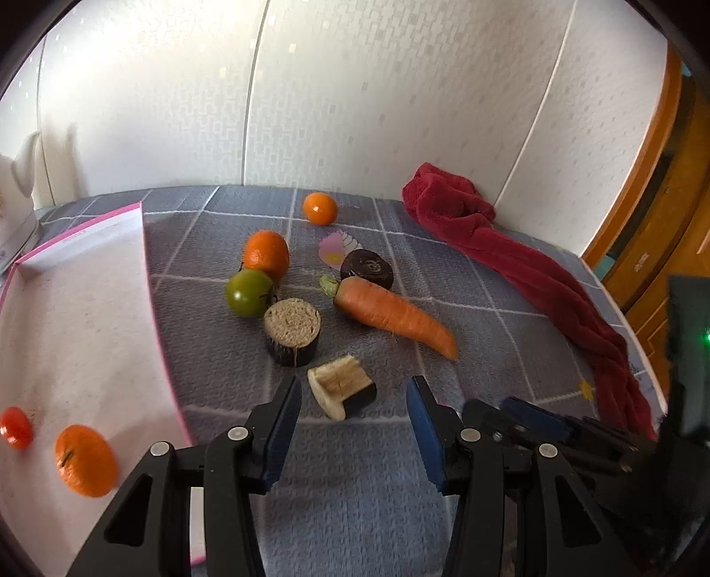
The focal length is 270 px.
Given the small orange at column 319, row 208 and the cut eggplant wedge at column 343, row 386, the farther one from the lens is the small orange.
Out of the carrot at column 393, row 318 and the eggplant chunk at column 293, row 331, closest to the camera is the eggplant chunk.
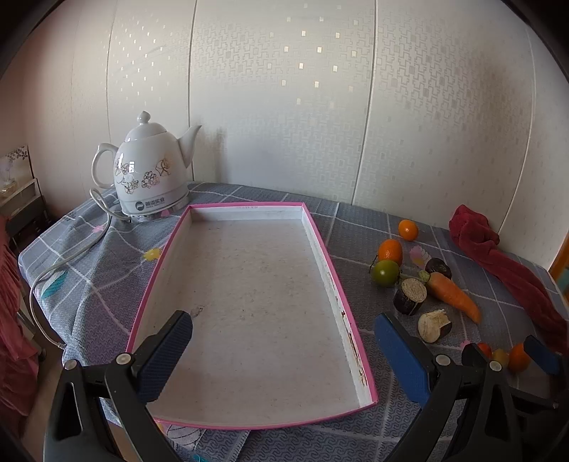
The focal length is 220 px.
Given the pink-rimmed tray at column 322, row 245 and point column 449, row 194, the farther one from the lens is point column 449, row 194.
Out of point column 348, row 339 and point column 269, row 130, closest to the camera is point column 348, row 339.
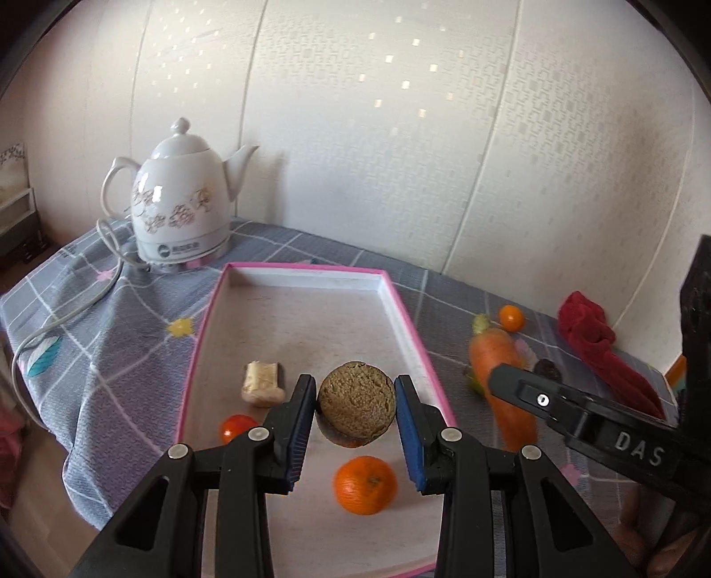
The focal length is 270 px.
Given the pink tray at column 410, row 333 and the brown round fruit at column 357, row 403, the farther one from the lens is the pink tray.
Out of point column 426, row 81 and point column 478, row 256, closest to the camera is point column 426, row 81.
